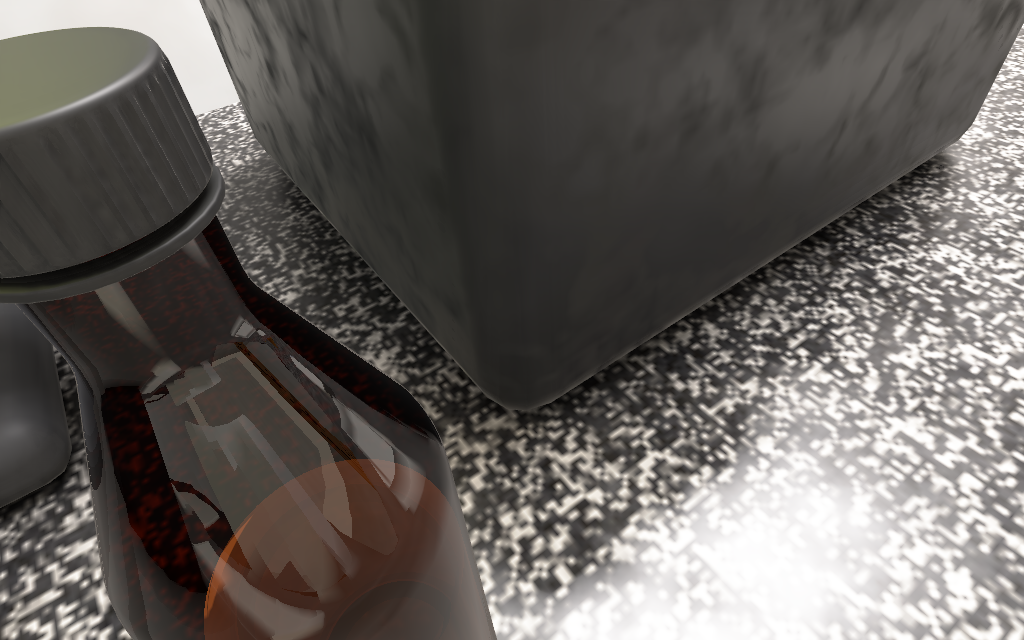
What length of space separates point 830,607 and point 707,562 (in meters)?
0.053

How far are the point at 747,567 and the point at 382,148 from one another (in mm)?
260

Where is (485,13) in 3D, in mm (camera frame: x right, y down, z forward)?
(-8, -94, 181)

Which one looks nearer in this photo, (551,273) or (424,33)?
(424,33)

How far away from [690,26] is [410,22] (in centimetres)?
10.9

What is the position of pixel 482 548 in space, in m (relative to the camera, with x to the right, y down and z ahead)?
(-0.015, 0.113, 0.289)

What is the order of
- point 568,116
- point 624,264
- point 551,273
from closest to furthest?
point 568,116, point 551,273, point 624,264

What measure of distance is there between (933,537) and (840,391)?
0.290 ft

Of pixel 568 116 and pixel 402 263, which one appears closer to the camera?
pixel 568 116

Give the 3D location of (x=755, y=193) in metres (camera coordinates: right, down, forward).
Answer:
(0.137, -0.071, 0.330)

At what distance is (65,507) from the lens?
12.70 inches

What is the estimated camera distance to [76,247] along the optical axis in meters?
0.062

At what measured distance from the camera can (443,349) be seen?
1.270 ft

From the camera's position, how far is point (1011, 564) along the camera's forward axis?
0.874 ft

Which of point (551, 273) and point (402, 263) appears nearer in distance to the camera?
point (551, 273)

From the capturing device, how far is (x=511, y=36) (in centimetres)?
18.6

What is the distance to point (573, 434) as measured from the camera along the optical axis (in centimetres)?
33.3

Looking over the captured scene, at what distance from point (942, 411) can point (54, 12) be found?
9.741ft

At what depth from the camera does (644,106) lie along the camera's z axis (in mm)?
237

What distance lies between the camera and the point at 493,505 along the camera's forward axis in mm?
305

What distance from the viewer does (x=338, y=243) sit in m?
0.480

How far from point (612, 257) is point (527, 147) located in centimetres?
8.6

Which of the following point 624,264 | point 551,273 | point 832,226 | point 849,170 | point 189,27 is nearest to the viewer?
point 551,273
